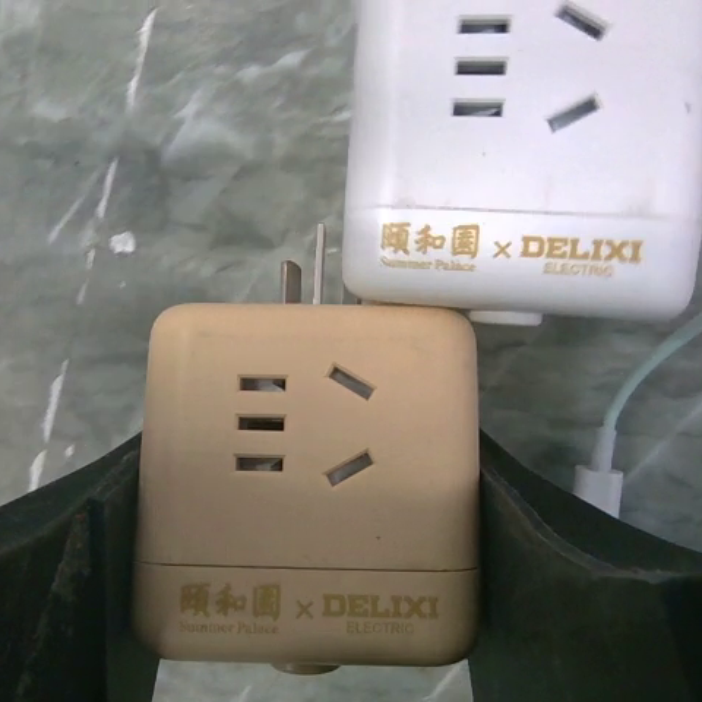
1. Can you estimate how wide the beige cube socket actually is?
about 53 millimeters
2. If I'm looking through this camera, how far away is the beige cube socket?
about 98 millimeters
3. How far back from the lens is the white power strip?
about 95 millimeters
4. I'm wondering how far the beige cube socket located at 306,519 is from the white power strip located at 534,108.
about 71 millimeters
